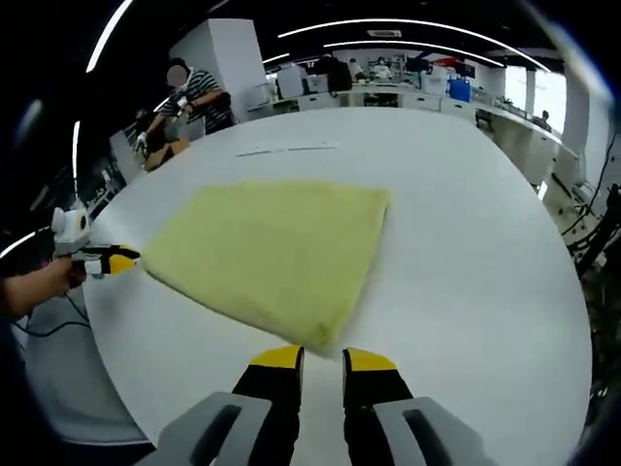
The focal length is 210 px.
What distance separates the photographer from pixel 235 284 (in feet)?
0.614

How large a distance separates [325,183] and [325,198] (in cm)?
4.5

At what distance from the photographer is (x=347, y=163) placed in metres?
0.334

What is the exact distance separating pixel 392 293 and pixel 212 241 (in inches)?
8.51

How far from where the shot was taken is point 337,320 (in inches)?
5.76

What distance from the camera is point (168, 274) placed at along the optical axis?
21.8cm

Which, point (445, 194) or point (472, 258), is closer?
point (472, 258)

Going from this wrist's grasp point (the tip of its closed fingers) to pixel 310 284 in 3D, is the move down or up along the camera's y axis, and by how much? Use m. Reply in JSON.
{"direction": "up", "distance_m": 0.027}

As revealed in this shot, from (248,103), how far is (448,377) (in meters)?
3.120

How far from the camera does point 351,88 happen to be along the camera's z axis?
180.2 cm

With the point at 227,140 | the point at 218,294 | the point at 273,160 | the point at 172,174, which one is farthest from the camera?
the point at 227,140

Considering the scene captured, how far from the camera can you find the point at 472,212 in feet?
0.637

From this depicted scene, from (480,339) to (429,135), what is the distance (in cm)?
49.8

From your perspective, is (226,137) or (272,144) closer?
(272,144)

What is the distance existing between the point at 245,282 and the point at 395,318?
136 mm

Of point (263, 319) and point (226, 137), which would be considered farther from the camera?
point (226, 137)

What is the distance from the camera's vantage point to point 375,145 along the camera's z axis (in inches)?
15.05

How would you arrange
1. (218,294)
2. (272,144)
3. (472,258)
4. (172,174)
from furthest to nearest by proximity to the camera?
(172,174), (272,144), (218,294), (472,258)

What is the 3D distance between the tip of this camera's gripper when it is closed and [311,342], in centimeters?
2.4

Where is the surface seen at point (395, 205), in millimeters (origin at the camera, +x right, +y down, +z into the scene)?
(90, -54, 226)

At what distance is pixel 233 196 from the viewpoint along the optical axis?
297 mm

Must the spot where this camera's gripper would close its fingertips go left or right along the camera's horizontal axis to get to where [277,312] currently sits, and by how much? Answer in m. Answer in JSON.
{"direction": "left", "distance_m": 0.045}

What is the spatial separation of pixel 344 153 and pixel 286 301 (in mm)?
315

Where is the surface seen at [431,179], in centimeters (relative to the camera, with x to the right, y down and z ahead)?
(16.6, -10.7, 25.7)

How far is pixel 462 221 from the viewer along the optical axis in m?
0.186

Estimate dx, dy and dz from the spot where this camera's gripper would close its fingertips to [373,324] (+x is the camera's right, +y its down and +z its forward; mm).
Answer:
(28, -1, 13)

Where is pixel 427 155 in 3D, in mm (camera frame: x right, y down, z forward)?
(206, -182, 321)
